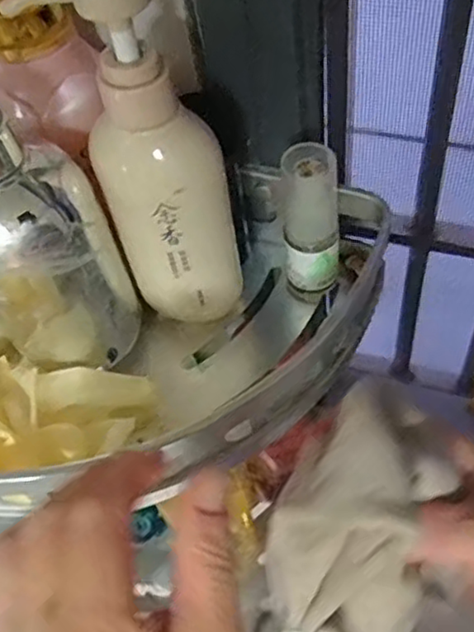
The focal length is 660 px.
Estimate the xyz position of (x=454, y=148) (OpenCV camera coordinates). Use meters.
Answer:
(0.239, -0.185, 0.701)

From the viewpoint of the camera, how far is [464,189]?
729mm

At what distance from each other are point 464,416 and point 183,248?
789 mm

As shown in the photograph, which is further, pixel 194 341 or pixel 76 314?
pixel 194 341

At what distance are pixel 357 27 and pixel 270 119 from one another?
315 mm

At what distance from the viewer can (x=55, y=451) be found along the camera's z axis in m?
0.34

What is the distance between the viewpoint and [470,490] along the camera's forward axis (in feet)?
0.92

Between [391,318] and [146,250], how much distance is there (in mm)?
728

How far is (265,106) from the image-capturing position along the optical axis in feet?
1.15

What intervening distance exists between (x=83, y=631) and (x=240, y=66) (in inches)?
10.19

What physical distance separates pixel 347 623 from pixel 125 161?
22.1cm

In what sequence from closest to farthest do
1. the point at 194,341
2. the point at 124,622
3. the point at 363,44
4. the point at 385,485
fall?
the point at 124,622 → the point at 385,485 → the point at 194,341 → the point at 363,44

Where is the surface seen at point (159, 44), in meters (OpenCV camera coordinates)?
(-0.040, -0.140, 0.337)

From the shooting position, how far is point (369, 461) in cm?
24.1

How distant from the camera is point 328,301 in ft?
1.35

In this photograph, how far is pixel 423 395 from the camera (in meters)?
1.04

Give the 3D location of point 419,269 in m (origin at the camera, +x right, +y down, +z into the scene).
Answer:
(0.267, -0.069, 0.953)

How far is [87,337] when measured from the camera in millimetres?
365

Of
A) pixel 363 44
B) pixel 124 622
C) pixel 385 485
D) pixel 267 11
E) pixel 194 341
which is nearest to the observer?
pixel 124 622

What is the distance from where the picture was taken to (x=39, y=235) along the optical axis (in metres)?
0.30

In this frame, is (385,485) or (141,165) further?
(141,165)

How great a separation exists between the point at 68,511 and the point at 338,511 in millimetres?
92

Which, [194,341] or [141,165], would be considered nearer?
[141,165]
